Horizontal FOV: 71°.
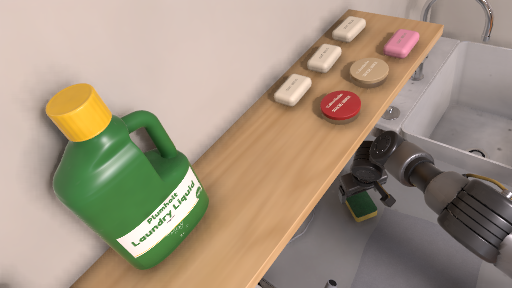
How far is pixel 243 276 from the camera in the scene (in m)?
0.52

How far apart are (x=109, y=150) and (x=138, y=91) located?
0.473 ft

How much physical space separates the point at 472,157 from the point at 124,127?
3.411 ft

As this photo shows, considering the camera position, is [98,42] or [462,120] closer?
[98,42]

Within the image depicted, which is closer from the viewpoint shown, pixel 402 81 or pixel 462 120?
pixel 402 81

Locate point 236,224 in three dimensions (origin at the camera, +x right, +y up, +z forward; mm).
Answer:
(-31, -130, 582)

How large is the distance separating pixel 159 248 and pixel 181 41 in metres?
0.32

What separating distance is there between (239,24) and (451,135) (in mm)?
1231

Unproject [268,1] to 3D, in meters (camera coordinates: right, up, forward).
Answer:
(0.024, 0.274, 0.692)

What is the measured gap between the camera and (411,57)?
2.499 feet

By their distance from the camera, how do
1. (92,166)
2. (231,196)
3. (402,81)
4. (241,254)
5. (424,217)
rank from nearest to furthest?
(92,166) → (241,254) → (231,196) → (402,81) → (424,217)

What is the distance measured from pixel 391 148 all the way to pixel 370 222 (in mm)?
366

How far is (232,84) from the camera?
69.8 centimetres

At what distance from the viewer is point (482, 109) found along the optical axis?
1.56m

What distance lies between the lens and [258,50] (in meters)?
0.72

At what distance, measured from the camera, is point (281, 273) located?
0.97 metres

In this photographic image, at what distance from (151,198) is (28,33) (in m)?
0.24

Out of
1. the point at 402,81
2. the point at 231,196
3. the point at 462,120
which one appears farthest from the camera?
the point at 462,120

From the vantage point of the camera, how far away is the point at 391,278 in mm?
905

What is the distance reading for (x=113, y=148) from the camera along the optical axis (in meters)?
0.43

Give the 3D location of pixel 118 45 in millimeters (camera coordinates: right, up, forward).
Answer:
(-187, 134, 490)

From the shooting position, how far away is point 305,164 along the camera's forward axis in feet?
2.08
